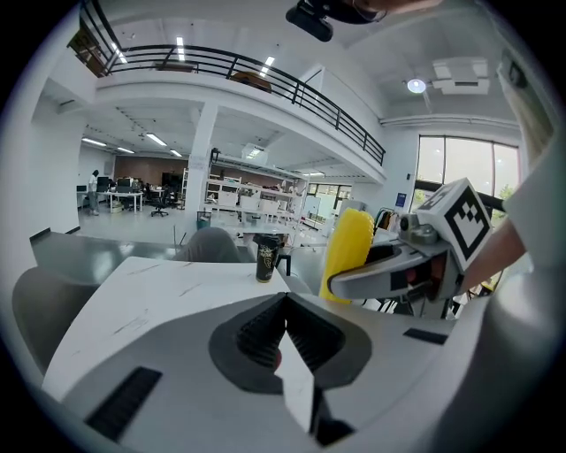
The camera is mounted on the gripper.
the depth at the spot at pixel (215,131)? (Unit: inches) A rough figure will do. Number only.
113
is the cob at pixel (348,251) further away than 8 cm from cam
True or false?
true
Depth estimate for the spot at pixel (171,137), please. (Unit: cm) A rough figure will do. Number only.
317
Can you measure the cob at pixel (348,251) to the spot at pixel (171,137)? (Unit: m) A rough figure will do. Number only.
5.73
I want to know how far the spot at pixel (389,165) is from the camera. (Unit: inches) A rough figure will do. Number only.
144
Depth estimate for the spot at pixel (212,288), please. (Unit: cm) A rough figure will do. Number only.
41
